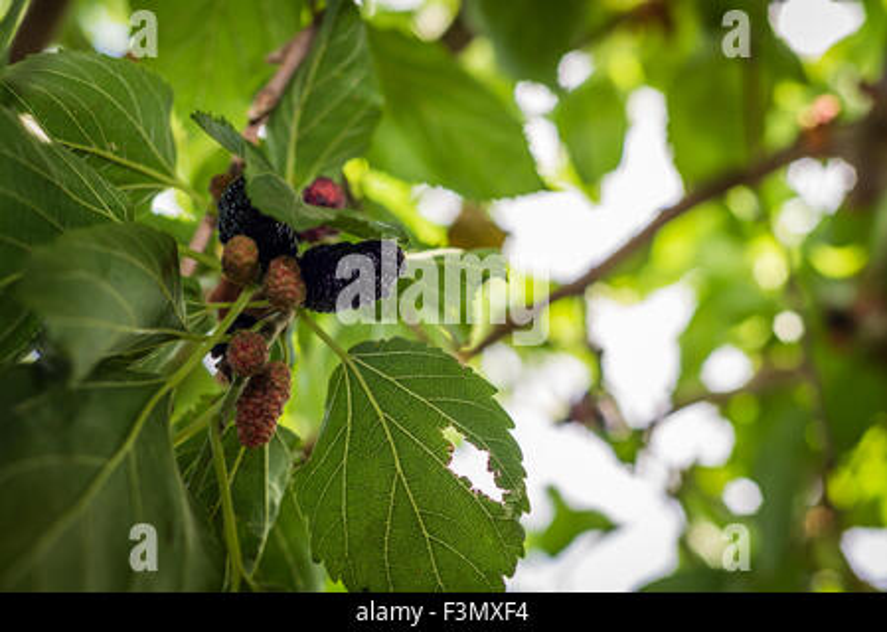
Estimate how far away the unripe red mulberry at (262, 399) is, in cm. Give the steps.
Edge pixels: (279, 361), (243, 445)
Real size ≈ 2.2 cm
Size in pixels = √((279 - 243)² + (445 - 361)²) = 91 px
Focal length ≈ 1220 px
Distance from the camera = focal length · real size / size in pixels = 1220 · 2.2 / 91 = 29.5 cm
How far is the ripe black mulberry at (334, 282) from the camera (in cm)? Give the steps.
Edge pixels: (300, 274), (404, 260)
Real size ≈ 2.5 cm
Size in pixels = √((404 - 300)² + (274 - 260)²) = 105 px
Distance from the camera = focal length · real size / size in pixels = 1220 · 2.5 / 105 = 29.0 cm
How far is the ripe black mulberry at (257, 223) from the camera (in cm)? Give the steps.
Edge pixels: (227, 183), (296, 257)
Real size ≈ 2.5 cm
Size in pixels = √((296 - 227)² + (257 - 183)²) = 101 px
Distance from the camera = focal length · real size / size in pixels = 1220 · 2.5 / 101 = 30.2 cm
